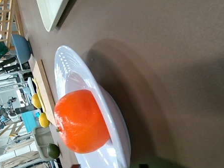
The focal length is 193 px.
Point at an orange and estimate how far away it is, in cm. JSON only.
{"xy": [82, 122], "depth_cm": 19.3}
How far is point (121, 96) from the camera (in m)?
0.20
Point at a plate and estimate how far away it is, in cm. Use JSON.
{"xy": [69, 78], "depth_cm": 24.8}
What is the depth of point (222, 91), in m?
0.10
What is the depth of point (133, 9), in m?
0.14
